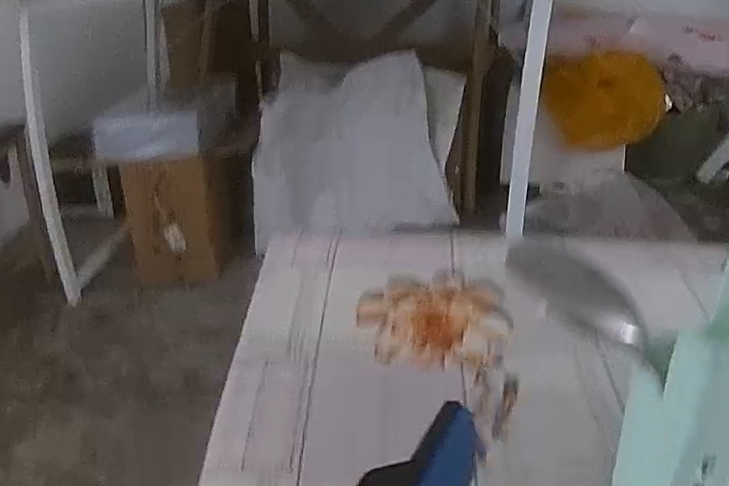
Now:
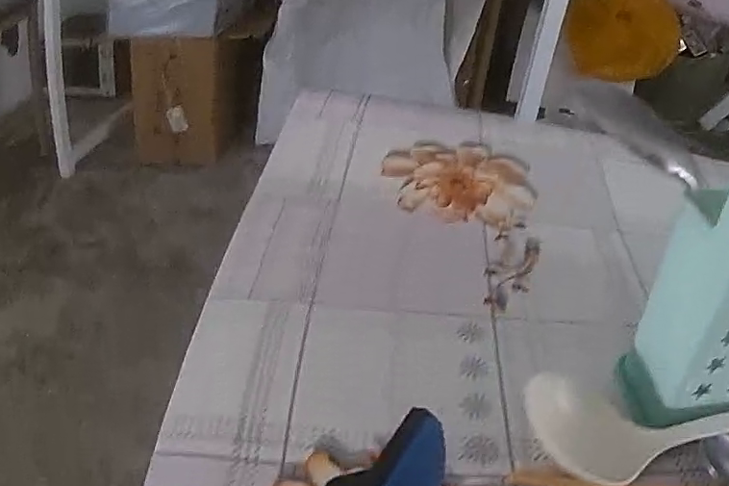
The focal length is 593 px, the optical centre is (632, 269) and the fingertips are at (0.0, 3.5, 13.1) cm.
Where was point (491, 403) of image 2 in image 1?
out of view
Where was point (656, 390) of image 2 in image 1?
out of view
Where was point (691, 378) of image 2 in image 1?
out of view
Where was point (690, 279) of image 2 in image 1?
[648, 442]
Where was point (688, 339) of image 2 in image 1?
out of view
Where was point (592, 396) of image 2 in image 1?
out of view
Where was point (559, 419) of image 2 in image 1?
out of view
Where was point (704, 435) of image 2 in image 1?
out of view
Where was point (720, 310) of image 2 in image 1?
[680, 471]
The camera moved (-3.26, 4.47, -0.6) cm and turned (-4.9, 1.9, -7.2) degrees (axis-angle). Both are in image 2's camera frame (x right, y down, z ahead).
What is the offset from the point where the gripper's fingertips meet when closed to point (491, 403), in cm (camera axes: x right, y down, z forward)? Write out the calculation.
In image 1: out of view, so can't triangulate
Depth by eye ~ 26.2 cm
Right of the camera ~ -6.5 cm
Down from the camera ~ 6.2 cm
Offset = (right, down, depth) - fingertips = (-6.5, 6.2, 26.2) - (0.0, 3.5, 13.1) = (-6.5, 2.7, 13.1) cm
Is that point where the fingertips would close? no
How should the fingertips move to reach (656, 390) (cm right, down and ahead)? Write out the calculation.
In image 1: out of view, so can't triangulate
Depth by eye ~ 27.0 cm
Right of the camera = (x - centre x) * depth / focal length = (656 - 632) * 27.0 / 593 = 1.1 cm
Down from the camera = (y - centre y) * depth / focal length = (390 - 269) * 27.0 / 593 = 5.5 cm
Offset = (right, down, depth) - fingertips = (1.1, 5.5, 27.0) - (0.0, 3.5, 13.1) = (1.1, 2.0, 13.9) cm
Is that point where the fingertips would close? no
